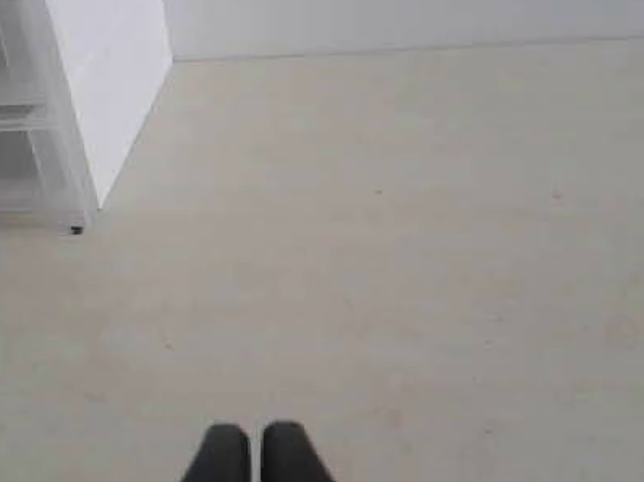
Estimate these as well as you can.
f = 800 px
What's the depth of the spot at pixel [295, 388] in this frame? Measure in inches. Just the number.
14.5
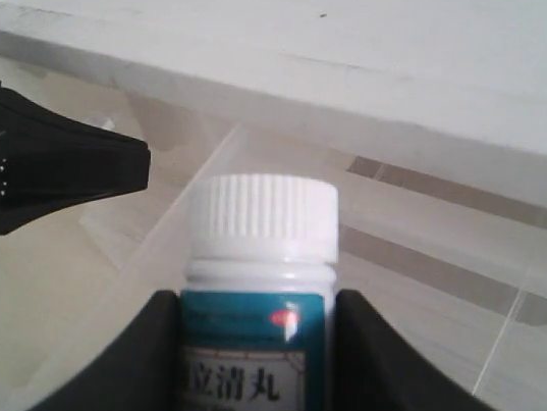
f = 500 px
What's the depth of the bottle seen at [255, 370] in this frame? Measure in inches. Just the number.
3.8
